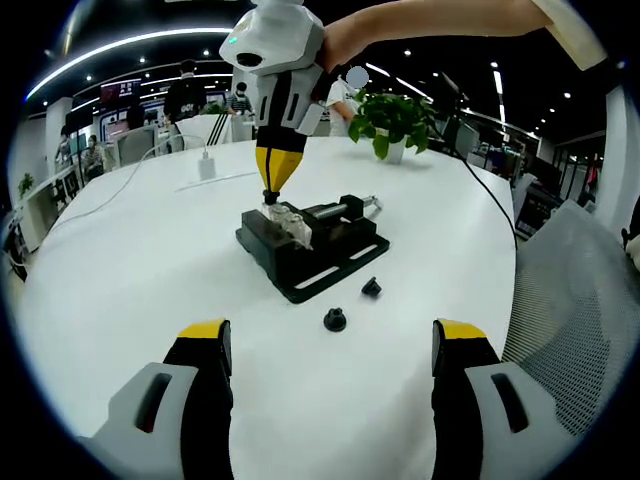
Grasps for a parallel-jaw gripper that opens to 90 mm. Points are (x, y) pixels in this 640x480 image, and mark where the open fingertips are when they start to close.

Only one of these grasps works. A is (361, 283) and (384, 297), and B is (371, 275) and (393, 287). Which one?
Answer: A

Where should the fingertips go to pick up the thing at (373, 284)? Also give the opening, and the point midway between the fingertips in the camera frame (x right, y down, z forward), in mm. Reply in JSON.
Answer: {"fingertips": [[351, 286], [389, 298]], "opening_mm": 38, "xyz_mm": [40, 56, 191]}

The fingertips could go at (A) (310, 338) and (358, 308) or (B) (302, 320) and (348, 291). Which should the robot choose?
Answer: A

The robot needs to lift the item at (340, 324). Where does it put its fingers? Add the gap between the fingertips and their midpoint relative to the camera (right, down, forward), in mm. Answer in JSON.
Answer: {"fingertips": [[302, 337], [360, 305]], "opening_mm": 59, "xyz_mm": [5, 71, 161]}

